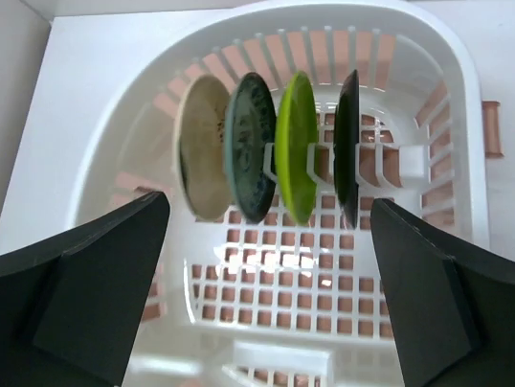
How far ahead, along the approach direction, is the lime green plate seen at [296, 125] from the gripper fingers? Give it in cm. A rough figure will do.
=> around 15 centimetres
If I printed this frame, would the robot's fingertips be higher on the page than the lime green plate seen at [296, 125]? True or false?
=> false
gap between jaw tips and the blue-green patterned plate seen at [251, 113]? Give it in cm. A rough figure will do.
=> around 23 centimetres
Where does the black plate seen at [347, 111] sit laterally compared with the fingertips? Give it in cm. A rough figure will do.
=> 6 centimetres right
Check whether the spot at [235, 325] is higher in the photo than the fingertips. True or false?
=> false
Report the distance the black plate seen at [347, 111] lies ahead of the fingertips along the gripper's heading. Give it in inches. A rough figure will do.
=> around 6 inches
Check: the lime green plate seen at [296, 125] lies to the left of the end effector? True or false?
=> false
